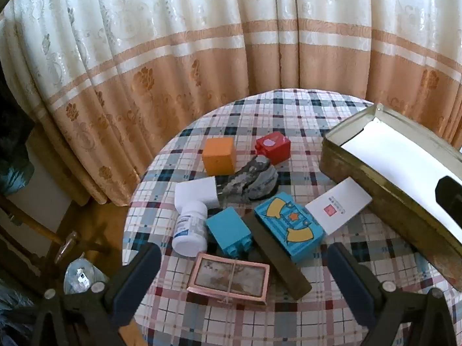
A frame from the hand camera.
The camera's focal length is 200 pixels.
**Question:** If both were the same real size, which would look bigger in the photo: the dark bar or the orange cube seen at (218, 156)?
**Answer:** the dark bar

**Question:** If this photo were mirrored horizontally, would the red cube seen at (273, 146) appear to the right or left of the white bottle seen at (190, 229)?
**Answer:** left

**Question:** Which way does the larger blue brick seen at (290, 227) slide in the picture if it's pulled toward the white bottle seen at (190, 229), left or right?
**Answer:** left

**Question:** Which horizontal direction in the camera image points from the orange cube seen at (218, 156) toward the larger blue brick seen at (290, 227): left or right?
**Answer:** right

